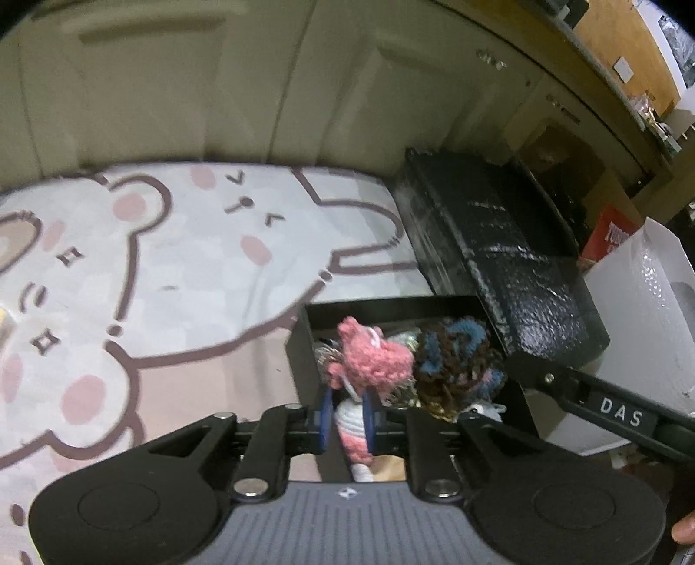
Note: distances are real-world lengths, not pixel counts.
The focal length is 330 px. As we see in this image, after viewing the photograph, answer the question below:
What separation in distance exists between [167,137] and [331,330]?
1.070 ft

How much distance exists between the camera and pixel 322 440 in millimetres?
93

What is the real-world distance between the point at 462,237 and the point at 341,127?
0.221 metres

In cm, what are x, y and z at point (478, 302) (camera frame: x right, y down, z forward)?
(14.1, -1.6, 32.8)

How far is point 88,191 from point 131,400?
28.3cm

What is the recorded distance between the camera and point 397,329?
1.089 feet

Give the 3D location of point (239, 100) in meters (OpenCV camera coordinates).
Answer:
(-0.129, -0.262, 0.313)

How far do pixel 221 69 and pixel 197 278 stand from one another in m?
0.243

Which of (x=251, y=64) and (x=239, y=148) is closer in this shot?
(x=251, y=64)

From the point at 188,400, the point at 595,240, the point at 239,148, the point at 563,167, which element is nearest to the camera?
the point at 188,400

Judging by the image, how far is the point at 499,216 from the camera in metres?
0.394

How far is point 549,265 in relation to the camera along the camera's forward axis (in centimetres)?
38.2

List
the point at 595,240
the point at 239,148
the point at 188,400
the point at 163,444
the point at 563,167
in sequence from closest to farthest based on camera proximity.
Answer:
the point at 163,444 < the point at 188,400 < the point at 239,148 < the point at 595,240 < the point at 563,167

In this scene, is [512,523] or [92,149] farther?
[92,149]

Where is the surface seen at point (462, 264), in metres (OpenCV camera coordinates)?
(0.132, -0.060, 0.350)

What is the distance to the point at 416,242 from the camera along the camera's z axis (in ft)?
1.400

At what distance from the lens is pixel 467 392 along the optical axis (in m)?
0.270

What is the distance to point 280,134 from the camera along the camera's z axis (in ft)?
1.236

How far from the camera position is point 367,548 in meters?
0.045

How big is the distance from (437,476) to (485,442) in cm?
2.2

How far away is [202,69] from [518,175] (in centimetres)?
50.4

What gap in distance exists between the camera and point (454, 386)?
0.266 metres

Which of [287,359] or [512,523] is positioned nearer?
[512,523]
